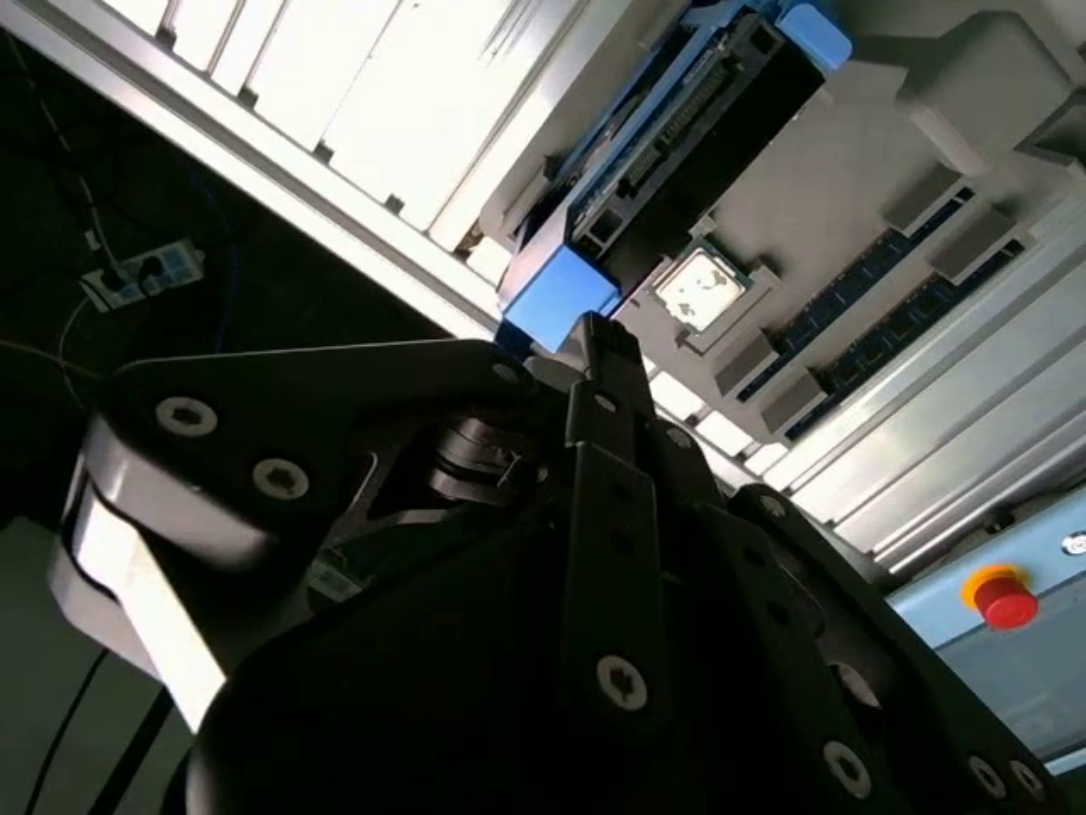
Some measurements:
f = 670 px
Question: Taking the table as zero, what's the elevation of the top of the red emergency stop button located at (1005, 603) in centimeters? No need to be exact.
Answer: 6 cm.

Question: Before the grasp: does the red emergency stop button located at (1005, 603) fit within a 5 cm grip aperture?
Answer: Yes.

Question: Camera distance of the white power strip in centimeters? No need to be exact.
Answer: 119 cm.

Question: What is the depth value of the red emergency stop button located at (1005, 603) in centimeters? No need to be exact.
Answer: 37 cm.

